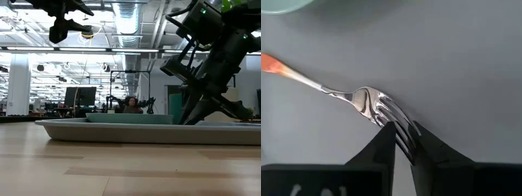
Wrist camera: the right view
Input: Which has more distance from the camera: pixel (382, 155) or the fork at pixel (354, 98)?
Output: fork at pixel (354, 98)
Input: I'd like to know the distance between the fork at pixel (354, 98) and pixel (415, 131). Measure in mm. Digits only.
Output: 54
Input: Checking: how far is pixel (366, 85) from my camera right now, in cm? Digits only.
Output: 12.0
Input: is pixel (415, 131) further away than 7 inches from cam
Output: No.
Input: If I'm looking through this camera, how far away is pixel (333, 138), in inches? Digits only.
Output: 5.7
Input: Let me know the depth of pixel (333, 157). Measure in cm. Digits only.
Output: 14.9
